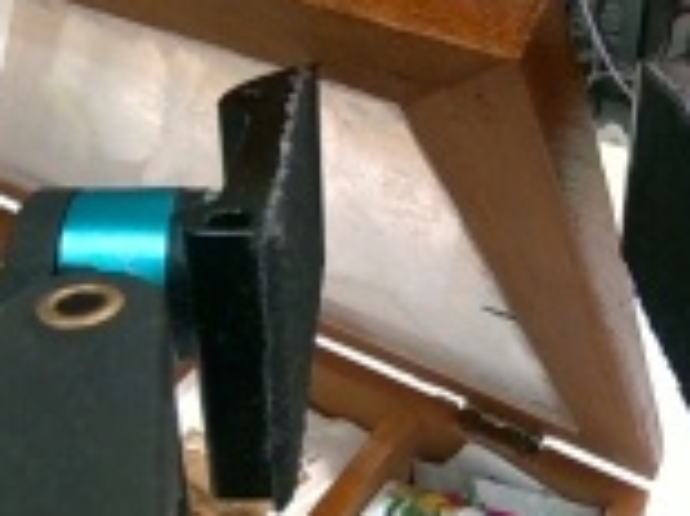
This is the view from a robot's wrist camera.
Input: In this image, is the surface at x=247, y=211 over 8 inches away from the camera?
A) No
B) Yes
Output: A) No
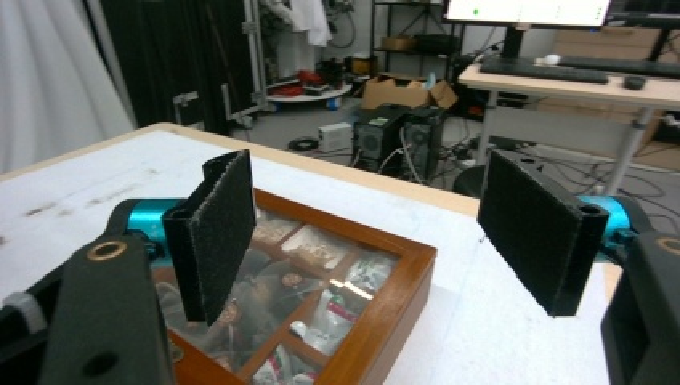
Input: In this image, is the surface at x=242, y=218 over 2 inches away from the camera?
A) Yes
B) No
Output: A) Yes
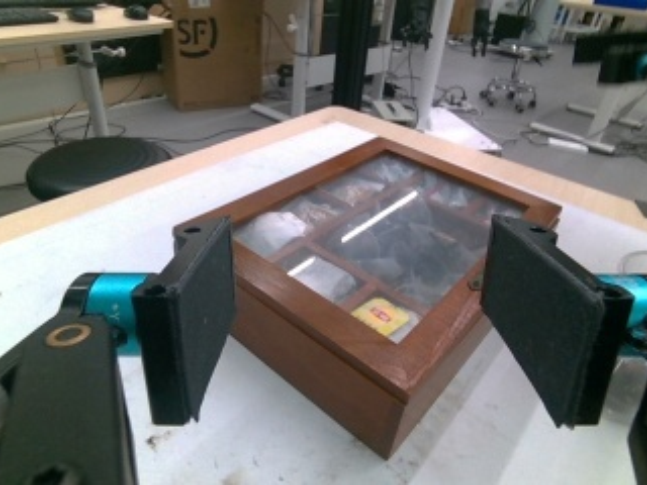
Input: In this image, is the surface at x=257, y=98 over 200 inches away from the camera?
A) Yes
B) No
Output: B) No
